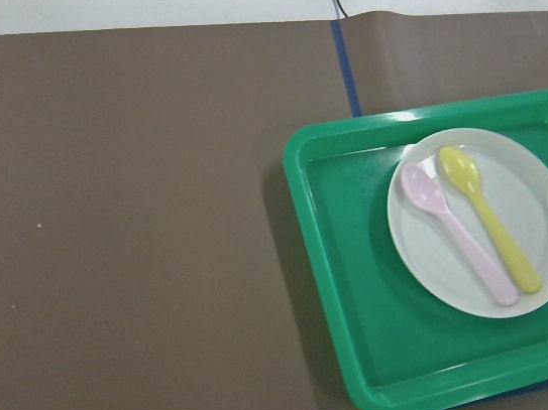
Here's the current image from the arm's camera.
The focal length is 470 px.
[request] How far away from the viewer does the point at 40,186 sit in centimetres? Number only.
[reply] 41.3
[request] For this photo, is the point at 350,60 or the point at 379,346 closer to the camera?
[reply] point at 379,346
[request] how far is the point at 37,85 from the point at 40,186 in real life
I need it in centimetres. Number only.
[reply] 10.3
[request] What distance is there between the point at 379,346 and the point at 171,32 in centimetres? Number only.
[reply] 36.5
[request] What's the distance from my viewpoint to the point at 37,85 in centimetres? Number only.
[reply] 44.1
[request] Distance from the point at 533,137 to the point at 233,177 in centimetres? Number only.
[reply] 31.9
